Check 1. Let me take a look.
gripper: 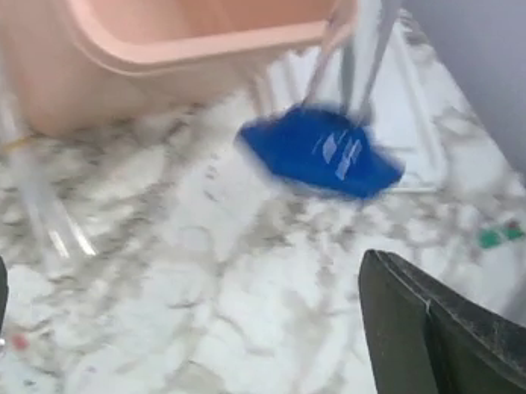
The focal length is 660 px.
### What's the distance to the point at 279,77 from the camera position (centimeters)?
~58.1 cm

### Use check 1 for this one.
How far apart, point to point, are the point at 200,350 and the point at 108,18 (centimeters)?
~26.2 cm

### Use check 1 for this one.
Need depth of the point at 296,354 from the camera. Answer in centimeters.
~50.2 cm

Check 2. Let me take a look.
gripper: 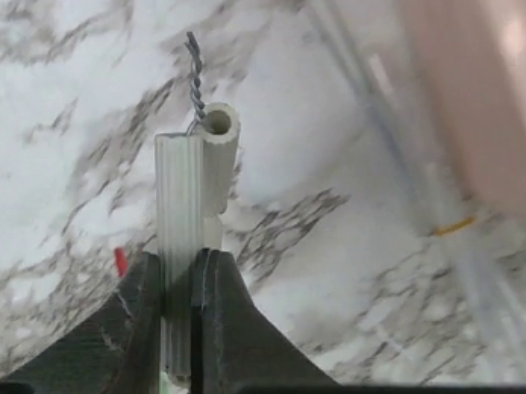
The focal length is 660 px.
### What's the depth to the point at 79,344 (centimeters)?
~9.0 cm

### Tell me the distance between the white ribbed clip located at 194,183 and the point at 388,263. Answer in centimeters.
~21.5 cm

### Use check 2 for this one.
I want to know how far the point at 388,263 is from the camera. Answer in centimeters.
~34.0 cm

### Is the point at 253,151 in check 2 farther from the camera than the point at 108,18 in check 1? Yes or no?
no

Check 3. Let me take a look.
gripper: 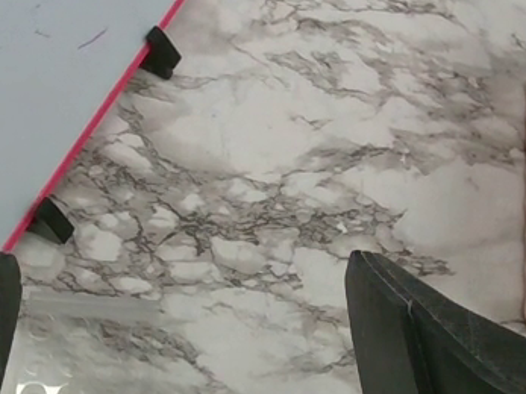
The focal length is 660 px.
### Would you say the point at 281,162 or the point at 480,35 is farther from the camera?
the point at 480,35

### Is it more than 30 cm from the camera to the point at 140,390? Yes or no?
yes

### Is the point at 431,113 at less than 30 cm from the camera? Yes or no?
no

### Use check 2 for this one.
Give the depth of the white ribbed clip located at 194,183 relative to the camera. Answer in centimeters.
~14.2 cm

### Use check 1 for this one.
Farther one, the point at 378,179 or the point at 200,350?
the point at 200,350

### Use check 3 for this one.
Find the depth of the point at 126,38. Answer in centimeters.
~43.8 cm

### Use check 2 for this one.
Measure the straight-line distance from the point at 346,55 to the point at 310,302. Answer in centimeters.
~12.8 cm

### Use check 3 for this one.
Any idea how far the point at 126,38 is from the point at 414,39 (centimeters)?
~27.1 cm

